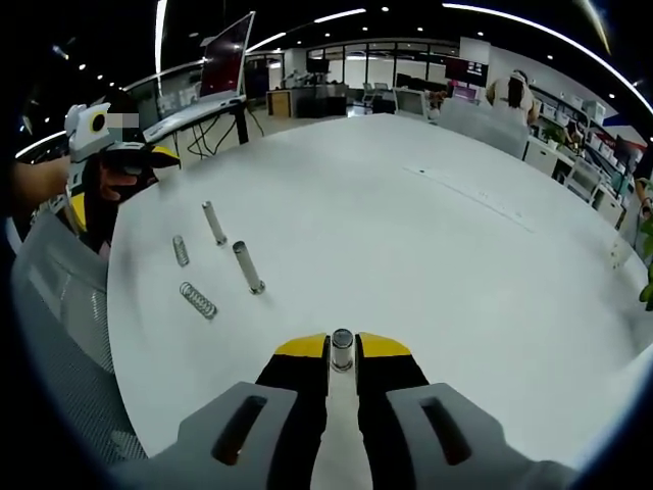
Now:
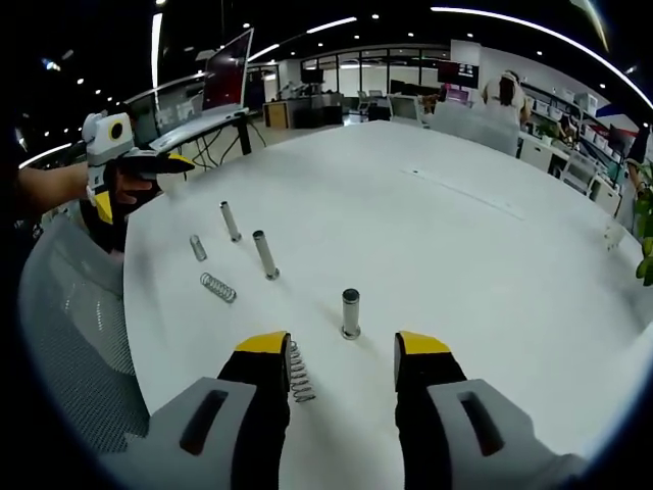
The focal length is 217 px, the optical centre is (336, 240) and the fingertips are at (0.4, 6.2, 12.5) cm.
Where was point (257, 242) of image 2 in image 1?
[238, 255]
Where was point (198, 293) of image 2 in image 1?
[178, 304]
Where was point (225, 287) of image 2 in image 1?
[206, 301]
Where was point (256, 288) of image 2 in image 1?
[239, 303]
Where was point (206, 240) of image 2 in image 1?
[190, 242]
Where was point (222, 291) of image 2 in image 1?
[202, 305]
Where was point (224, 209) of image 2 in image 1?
[208, 210]
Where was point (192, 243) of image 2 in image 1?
[175, 245]
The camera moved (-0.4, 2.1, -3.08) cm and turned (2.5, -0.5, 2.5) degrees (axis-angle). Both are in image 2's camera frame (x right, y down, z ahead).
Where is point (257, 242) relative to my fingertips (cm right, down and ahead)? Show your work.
Same point in image 1: (238, 255)
Lens distortion: small
Corrected for the turn = (238, 255) rotated by (-2.5, 0.5, -2.5) degrees = (241, 269)
Shift in y = 269 - 242 = 27 px
Pixels from centre = 269 - 240 = 29 px
Depth = (focal length · move down - pixels from centre · move ahead) / shift = (217 · 2.1 - 29 · (-3.08)) / 27 = (455.7 - (-89.32)) / 27 = 545.02 / 27 = 20.2 cm
Right of the camera ≈ -7.6 cm
Down from the camera ≈ 0.2 cm
Offset = (right, down, depth) - fingertips = (-7.6, 0.2, 20.2) - (0.4, 6.2, 12.5) = (-8.0, -6.0, 7.7) cm
Is that point where the fingertips would close? no
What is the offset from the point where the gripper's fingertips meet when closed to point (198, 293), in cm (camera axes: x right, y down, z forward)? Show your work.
Same point in image 1: (178, 304)
Lens distortion: too large to triangulate
Estimated depth ≈ 21.0 cm
Right of the camera ≈ -16.0 cm
Down from the camera ≈ 6.1 cm
Offset = (right, down, depth) - fingertips = (-16.0, 6.1, 21.0) - (0.4, 6.2, 12.5) = (-16.4, -0.1, 8.5) cm
Is that point where the fingertips would close? no
